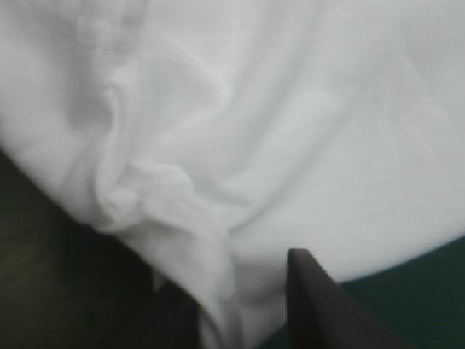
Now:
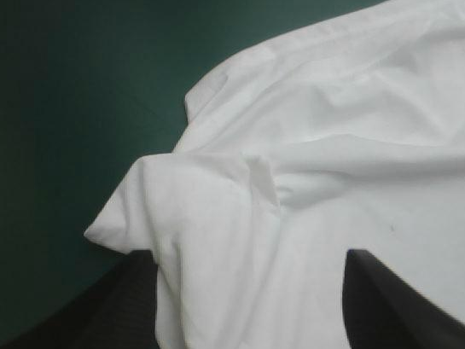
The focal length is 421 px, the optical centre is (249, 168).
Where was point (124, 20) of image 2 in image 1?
out of view
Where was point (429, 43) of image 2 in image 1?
out of view
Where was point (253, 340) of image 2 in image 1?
[205, 10]
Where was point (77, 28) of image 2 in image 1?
out of view
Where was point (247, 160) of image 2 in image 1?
out of view
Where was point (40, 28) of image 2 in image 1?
out of view
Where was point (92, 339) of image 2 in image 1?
on the gripper
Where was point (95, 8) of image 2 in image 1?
out of view
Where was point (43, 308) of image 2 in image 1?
out of view
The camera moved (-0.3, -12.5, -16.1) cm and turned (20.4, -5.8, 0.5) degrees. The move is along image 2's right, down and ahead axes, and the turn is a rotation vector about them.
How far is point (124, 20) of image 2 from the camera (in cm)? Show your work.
In image 1: out of view, so can't triangulate
Depth by eye ≈ 37.5 cm
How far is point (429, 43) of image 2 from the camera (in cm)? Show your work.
In image 1: out of view, so can't triangulate
Depth by eye ≈ 38.2 cm
